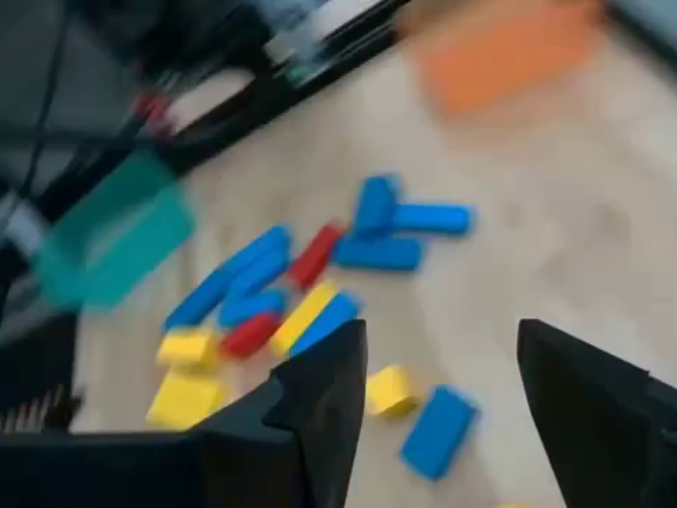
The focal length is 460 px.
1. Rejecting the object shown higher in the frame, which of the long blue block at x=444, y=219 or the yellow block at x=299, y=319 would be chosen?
the yellow block
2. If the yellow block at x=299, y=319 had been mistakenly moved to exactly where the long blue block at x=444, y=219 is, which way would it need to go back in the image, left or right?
left
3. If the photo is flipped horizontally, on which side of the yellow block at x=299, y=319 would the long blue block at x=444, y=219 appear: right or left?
left
